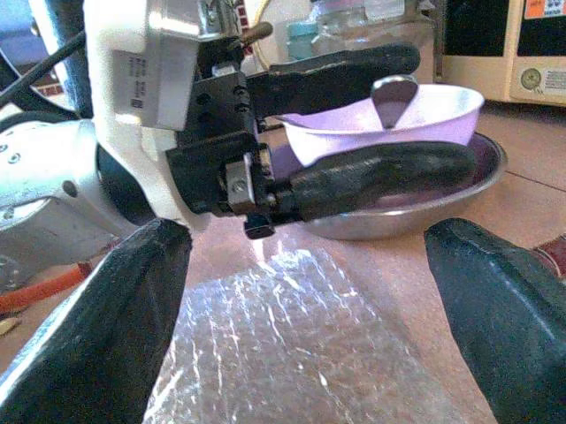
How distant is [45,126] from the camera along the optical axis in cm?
14.9

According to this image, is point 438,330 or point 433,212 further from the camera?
point 433,212

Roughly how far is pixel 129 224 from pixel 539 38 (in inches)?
14.86

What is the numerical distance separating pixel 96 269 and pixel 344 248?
0.178m

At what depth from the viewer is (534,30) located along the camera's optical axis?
320 millimetres

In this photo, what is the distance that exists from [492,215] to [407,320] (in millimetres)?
110

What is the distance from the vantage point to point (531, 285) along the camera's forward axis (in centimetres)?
6.2

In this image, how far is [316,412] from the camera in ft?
0.433

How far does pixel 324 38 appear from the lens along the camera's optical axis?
0.409m

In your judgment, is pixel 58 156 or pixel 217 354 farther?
pixel 217 354

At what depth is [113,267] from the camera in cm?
6.7

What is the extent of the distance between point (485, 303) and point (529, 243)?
164 millimetres

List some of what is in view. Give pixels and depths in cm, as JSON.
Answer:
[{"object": "flat metal dish", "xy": [416, 208], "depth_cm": 19.3}]

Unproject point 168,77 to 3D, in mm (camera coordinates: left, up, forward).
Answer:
(31, 36, 96)

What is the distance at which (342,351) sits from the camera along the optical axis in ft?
0.510

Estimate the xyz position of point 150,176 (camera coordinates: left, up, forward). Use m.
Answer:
(0.046, 0.012, 0.124)

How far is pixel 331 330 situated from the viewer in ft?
0.548

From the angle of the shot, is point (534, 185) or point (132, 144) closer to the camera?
point (132, 144)
